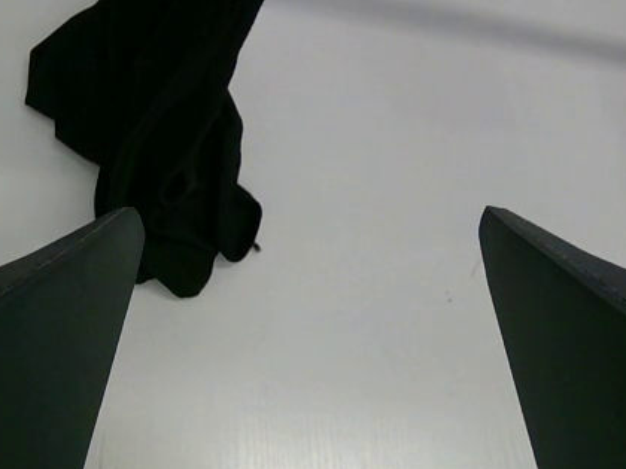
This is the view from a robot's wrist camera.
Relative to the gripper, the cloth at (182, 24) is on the left.
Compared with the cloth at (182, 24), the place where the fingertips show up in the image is lower.
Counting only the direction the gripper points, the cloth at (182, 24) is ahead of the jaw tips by 19.6 centimetres.
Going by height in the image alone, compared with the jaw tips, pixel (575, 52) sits higher.
